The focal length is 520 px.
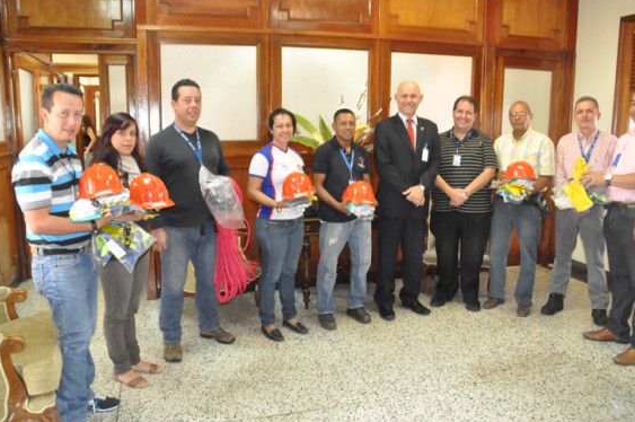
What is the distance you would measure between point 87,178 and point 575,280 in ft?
14.6

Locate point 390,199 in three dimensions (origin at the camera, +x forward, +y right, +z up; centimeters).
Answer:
(374, 53, 8)

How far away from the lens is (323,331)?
361 cm

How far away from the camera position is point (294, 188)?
310 cm

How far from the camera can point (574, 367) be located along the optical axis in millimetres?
3080

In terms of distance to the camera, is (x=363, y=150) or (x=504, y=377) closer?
(x=504, y=377)

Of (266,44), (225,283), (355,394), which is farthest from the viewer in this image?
(266,44)

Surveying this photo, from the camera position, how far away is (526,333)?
11.8ft

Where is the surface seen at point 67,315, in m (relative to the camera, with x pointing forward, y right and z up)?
(2.11, -1.02, -0.43)

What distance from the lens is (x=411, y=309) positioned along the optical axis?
402 cm

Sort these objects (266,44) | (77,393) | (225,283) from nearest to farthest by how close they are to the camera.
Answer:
1. (77,393)
2. (225,283)
3. (266,44)

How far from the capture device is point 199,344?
11.1 ft

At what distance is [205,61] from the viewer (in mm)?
4223

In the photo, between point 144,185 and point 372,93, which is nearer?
point 144,185

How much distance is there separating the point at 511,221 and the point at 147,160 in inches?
106

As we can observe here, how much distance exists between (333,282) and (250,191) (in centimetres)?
94

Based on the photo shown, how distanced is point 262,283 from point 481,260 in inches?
70.2

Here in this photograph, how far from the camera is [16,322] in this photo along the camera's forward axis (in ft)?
8.03

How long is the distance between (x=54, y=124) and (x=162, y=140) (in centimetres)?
93

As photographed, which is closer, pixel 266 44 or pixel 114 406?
pixel 114 406

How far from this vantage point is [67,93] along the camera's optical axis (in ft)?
6.69

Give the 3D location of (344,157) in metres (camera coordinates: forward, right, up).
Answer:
(3.55, 0.18, 0.37)

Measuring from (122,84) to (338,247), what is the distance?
270cm
